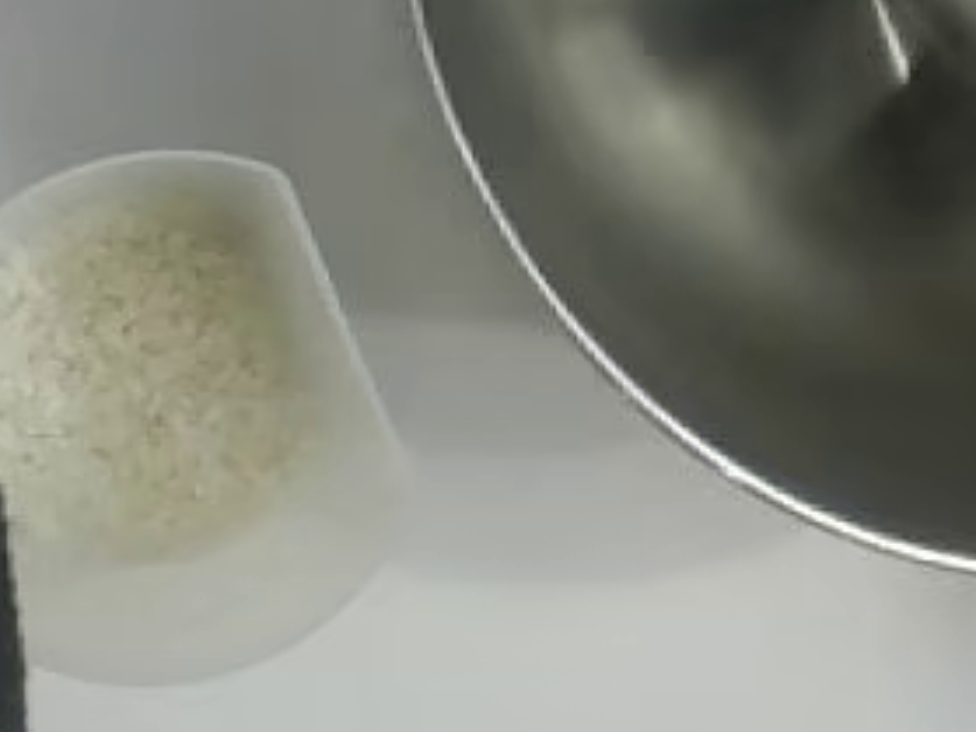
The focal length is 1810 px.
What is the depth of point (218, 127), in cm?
32.6
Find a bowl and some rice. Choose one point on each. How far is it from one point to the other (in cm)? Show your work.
Bowl: pixel (243, 600), depth ~ 30.4 cm
Rice: pixel (127, 397), depth ~ 30.1 cm
Offset across the image ~ 3.9 cm
Depth offset = 30.4 - 30.1 = 0.3 cm
Distance = sqrt(offset across the image**2 + depth offset**2) = sqrt(3.9**2 + 0.3**2) = 3.9 cm
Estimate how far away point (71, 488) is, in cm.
29.8
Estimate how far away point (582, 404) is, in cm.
34.8
